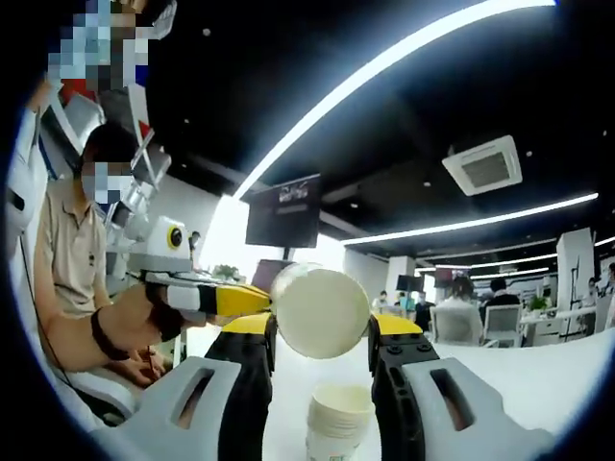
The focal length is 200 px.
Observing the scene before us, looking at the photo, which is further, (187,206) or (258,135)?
(187,206)

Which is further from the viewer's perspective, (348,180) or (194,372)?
(348,180)

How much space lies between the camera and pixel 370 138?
2.384 m

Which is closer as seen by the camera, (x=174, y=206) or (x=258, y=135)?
(x=258, y=135)

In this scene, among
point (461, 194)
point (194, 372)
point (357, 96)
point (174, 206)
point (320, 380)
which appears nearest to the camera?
point (194, 372)

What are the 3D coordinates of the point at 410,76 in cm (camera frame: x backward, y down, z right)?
(-139.6, -138.8, 86.7)

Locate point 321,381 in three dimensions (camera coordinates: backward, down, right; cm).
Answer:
(-39.9, 39.8, 0.7)

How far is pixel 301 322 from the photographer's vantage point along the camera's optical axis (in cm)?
9.8

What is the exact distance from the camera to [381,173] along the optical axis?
2.982 meters

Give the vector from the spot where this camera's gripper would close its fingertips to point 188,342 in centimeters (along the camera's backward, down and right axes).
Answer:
(-27.0, 26.6, -36.3)

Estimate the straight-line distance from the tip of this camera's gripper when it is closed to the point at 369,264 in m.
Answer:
6.570

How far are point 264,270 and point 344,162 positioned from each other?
91.06 inches

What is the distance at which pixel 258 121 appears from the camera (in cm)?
249.3

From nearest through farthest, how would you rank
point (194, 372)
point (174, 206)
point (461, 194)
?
point (194, 372) < point (461, 194) < point (174, 206)

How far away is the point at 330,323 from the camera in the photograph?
99 mm

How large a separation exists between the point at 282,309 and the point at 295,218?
94.3cm

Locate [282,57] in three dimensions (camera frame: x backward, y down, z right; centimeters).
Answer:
(-151.8, -168.0, -35.8)

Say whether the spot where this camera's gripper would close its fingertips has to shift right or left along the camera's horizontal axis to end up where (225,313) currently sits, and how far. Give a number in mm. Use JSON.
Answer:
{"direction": "left", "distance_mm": 85}

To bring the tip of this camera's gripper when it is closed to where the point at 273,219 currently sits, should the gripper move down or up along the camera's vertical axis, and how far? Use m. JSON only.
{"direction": "up", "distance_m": 0.081}

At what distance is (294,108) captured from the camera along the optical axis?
221.2cm

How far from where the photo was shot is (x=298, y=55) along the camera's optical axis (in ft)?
4.876

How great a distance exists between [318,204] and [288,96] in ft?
5.918

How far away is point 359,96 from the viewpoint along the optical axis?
72.20 inches

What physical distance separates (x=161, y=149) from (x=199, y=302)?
181.62 inches

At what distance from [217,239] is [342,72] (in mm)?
4436

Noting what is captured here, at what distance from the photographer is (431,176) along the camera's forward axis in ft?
8.595

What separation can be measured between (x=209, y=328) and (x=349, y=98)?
2298mm
